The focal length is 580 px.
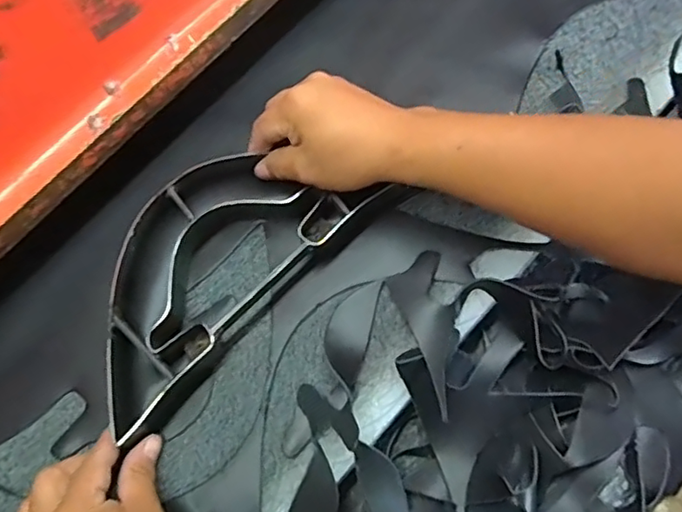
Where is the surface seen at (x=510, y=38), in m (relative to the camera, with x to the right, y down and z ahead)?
(0.141, -0.181, 0.485)

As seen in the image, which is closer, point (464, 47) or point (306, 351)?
point (306, 351)

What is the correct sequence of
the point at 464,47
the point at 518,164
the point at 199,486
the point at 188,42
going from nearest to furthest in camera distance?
the point at 518,164
the point at 199,486
the point at 188,42
the point at 464,47

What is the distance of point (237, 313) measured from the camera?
394 millimetres

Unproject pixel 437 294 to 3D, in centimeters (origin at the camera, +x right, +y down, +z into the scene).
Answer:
(6.9, 2.8, 41.4)

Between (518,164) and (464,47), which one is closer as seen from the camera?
(518,164)

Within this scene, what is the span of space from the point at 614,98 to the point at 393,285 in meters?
0.230

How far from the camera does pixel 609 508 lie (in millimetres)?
368

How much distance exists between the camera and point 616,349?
0.400m

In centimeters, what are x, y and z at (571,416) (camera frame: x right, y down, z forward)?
(16.1, 11.2, 40.4)

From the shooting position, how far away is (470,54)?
0.486 m

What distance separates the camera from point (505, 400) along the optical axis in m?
0.402

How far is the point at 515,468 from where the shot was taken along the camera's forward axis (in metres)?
0.390

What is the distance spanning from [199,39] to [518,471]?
379 mm

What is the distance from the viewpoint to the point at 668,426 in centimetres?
38.7

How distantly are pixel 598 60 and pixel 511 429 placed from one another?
30.4 cm

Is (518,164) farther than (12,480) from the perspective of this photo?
No

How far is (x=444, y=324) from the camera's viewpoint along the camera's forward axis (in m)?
0.402

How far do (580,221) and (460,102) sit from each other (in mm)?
180

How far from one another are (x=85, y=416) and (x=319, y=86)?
0.923 ft

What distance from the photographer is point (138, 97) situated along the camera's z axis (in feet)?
1.352

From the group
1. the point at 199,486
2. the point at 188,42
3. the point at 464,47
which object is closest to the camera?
the point at 199,486

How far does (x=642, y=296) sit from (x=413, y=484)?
0.212 metres
